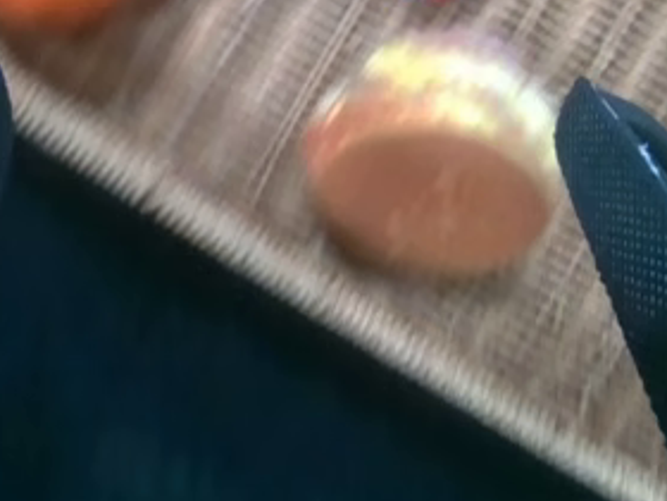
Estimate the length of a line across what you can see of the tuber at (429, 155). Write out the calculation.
Physical span ≈ 7.5 cm
Endpoints: (354, 79), (529, 255)
Span in pixels = √((529 − 354)² + (255 − 79)²) = 248 px
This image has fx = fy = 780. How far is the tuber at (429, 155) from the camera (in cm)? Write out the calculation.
Distance = focal length × physical span ÷ span in pixels = 780 × 7.5 ÷ 248 = 23.6 cm
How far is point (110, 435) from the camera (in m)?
0.271
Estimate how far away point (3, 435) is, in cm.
27.0
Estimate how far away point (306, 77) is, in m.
0.284
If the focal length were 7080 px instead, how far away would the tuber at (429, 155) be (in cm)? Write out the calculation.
Distance = focal length × physical span ÷ span in pixels = 7080 × 7.5 ÷ 248 = 214.1 cm
